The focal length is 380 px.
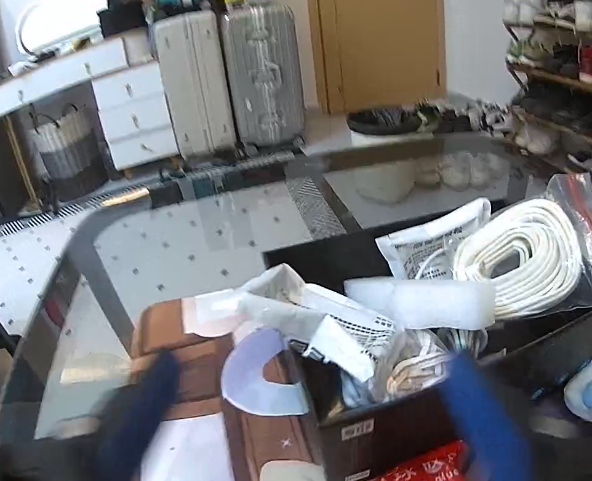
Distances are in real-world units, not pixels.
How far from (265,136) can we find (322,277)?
65.98 inches

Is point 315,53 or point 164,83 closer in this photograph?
point 164,83

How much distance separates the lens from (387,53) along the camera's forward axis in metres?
2.172

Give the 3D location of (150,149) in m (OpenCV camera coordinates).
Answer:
(-0.724, -0.449, 1.742)

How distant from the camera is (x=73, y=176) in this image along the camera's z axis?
1.679 meters

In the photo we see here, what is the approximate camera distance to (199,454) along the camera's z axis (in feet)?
0.607

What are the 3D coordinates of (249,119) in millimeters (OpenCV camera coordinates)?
(-228, -584, 1759)

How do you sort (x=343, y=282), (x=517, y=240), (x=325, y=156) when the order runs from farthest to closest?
(x=325, y=156) → (x=343, y=282) → (x=517, y=240)

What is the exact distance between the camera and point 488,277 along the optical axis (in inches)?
7.66

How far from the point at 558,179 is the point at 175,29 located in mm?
1722

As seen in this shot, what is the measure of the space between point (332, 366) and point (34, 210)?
7.116 feet

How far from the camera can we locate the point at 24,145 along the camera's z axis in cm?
170.9

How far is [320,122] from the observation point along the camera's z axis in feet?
7.200

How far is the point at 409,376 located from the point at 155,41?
1775 mm

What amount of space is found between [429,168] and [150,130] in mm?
1548

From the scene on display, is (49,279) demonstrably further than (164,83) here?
No

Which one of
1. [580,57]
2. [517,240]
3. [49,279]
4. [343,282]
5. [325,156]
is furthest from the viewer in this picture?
[580,57]

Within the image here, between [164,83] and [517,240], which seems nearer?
[517,240]

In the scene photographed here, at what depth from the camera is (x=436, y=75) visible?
230.1 centimetres

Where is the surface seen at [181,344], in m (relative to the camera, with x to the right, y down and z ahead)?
(-0.084, 0.075, 0.261)

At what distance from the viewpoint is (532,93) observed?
1.426m

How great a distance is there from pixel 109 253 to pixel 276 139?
4.962 ft

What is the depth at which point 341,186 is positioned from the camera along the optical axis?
48.5cm
